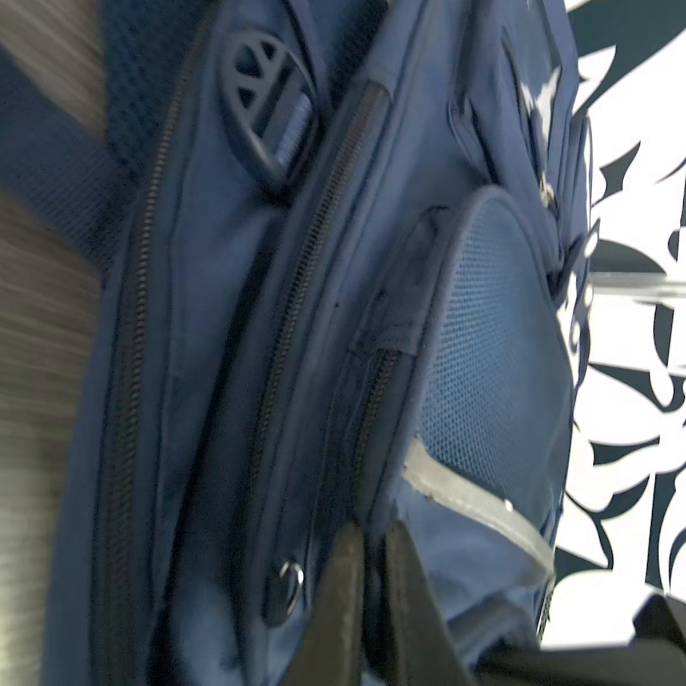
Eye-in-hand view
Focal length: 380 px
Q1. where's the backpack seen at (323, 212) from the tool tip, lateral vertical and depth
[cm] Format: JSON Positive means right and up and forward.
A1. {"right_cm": -1.0, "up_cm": 7.1, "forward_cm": 3.0}

